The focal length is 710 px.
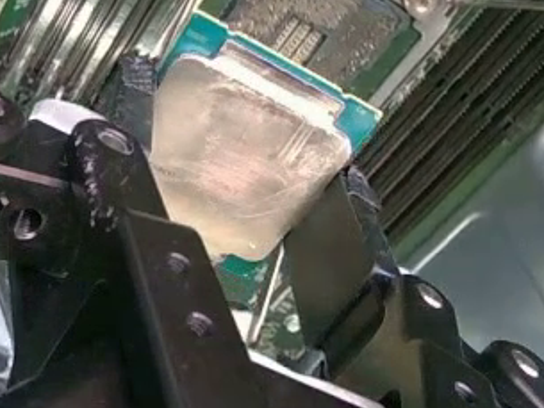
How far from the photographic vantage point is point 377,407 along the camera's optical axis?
0.097m

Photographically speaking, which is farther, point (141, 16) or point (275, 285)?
point (275, 285)

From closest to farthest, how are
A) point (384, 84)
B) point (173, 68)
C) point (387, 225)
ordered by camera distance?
1. point (173, 68)
2. point (384, 84)
3. point (387, 225)

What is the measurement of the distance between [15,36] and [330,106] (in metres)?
0.117

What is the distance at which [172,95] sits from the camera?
5.36 inches

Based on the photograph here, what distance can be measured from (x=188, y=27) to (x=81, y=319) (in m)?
0.063

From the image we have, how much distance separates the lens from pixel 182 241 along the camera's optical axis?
9.1 centimetres

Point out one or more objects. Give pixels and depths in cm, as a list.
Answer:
- cpu (234,152): 14.4 cm

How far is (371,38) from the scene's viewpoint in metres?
0.229

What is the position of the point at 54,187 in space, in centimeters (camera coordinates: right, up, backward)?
(-3.2, 0.2, -10.3)

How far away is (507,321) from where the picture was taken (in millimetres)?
232

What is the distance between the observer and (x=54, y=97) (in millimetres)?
228

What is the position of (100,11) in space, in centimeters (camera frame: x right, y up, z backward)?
(-5.4, 6.1, -21.7)

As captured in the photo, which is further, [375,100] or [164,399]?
[375,100]

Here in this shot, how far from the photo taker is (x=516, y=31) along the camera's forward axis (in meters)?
0.235

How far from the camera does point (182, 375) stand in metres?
0.070

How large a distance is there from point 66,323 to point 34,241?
1.6cm

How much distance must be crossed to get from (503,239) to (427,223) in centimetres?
3.3
